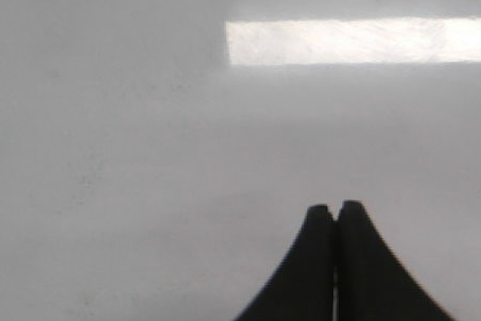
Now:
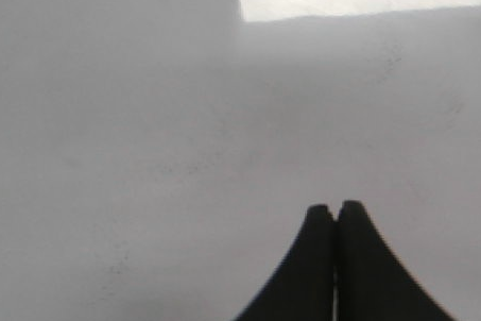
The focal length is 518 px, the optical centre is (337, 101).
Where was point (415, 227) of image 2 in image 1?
[394, 153]
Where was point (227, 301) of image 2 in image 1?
[200, 216]
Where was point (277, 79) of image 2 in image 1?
[267, 9]
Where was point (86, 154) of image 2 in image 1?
[69, 68]
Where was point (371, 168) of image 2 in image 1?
[353, 96]
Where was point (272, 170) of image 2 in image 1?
[255, 93]
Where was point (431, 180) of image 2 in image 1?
[412, 109]
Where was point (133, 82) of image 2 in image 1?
[123, 3]
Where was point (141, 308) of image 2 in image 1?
[110, 220]
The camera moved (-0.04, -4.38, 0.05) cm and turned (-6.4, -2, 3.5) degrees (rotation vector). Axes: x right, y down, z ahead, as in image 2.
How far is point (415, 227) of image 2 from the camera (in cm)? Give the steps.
Same point in image 1: (394, 153)
Lens distortion: small
With the camera's turn undone = (394, 153) rotated by (6.4, 2, -3.5) degrees = (413, 91)
Disparity in y = 91 - 227 = -136 px
Pixels from centre = 91 - 101 = -10 px
Depth = (focal length · move down - pixels from centre · move ahead) / disparity = (518 · (-4.38) - (-10) · 0.05) / (-136) = (-2268.84 - (-0.5)) / (-136) = -2268.34 / (-136) = 16.7 cm
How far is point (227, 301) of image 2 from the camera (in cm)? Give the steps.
Same point in image 1: (200, 216)
Lens distortion: small
With the camera's turn undone = (200, 216) rotated by (6.4, 2, -3.5) degrees = (227, 163)
Disparity in y = 163 - 301 = -138 px
Pixels from centre = 163 - 101 = 62 px
Depth = (focal length · move down - pixels from centre · move ahead) / disparity = (518 · (-4.38) - 62 · 0.05) / (-138) = (-2268.84 - 3.1) / (-138) = -2271.94 / (-138) = 16.5 cm
